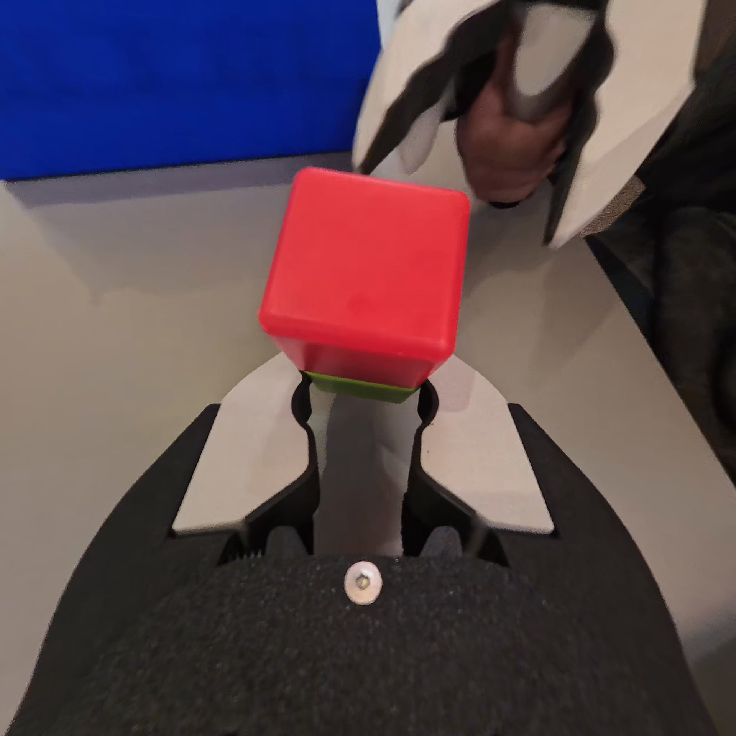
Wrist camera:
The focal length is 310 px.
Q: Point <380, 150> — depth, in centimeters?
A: about 11.2 cm
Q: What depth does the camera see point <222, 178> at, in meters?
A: about 0.237 m
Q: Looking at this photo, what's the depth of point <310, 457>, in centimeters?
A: about 7.5 cm
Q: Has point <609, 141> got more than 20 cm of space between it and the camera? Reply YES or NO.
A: NO
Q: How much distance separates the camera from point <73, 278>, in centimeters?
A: about 19.9 cm
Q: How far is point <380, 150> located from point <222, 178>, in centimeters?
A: about 18.3 cm
